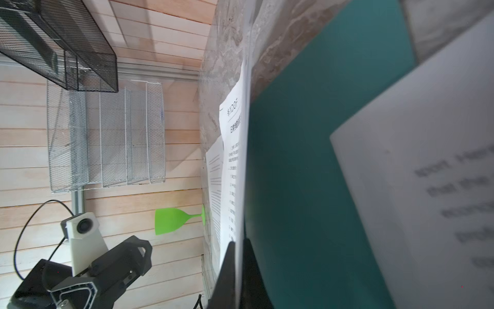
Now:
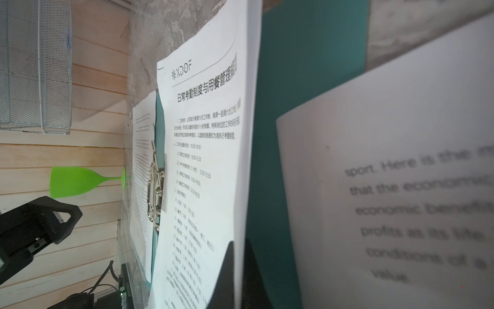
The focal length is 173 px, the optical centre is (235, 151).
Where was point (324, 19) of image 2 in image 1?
[361, 37]
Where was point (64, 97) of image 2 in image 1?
[161, 155]
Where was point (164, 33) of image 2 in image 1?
[224, 89]
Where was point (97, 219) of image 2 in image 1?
[186, 253]
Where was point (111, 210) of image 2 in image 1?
[196, 245]
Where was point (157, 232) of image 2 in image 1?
hidden
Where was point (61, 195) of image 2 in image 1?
[161, 232]
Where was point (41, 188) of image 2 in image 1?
[149, 226]
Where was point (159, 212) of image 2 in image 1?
hidden
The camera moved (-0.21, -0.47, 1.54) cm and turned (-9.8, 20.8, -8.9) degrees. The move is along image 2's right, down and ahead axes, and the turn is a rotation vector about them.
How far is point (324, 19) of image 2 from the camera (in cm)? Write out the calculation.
In image 1: (361, 37)
Lens distortion: small, but non-square pixels can throw off triangulation
Estimated depth ≈ 7.3 cm
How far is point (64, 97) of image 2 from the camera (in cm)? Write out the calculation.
In image 1: (161, 155)
Lens distortion: small
Without the rotation = (161, 155) rotated by (9.8, -20.8, 8.9) degrees = (69, 101)
Shift in x = 69 - 64 = 5 px, too small to triangulate
Estimated depth ≈ 46.6 cm
